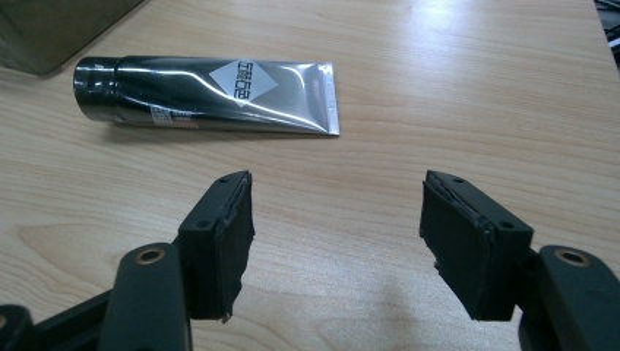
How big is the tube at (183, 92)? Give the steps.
Real span ~ 14.5 cm
Edges: (73, 88), (334, 99)
Span in the image = sqrt((334 - 73)**2 + (99 - 88)**2) = 261 px
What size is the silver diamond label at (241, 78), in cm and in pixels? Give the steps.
Real span ~ 2.8 cm
Edges: (227, 64), (259, 96)
Span in the image = sqrt((259 - 227)**2 + (96 - 64)**2) = 45 px
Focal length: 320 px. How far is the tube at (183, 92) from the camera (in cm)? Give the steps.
Distance from the camera = focal length * real span / span in the image = 320 * 14.5 / 261 = 17.8 cm
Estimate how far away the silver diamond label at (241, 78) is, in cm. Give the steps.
Distance from the camera = focal length * real span / span in the image = 320 * 2.8 / 45 = 19.9 cm
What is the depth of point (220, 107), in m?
0.178
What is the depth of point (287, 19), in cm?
26.2
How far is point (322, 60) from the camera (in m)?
0.226
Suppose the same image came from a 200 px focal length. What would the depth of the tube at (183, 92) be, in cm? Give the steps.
Distance from the camera = focal length * real span / span in the image = 200 * 14.5 / 261 = 11.1 cm
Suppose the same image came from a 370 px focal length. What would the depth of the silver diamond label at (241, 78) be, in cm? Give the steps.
Distance from the camera = focal length * real span / span in the image = 370 * 2.8 / 45 = 23.0 cm
